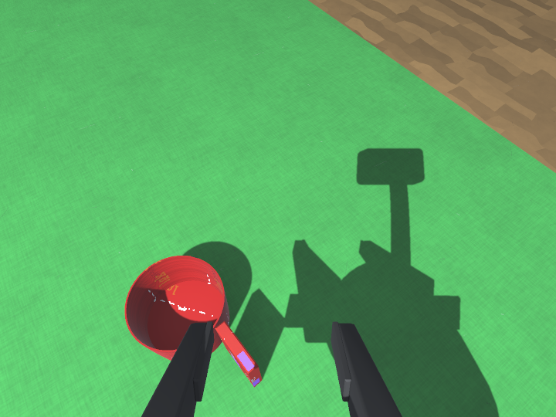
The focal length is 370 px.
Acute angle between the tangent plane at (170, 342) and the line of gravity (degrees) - 90 degrees
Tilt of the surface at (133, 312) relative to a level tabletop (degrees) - 88 degrees
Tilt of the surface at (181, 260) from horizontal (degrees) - 87 degrees
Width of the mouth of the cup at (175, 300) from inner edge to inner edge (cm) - 7 centimetres
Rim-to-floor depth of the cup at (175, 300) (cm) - 4 centimetres
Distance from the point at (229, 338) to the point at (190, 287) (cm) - 9 centimetres
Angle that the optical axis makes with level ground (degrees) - 57 degrees
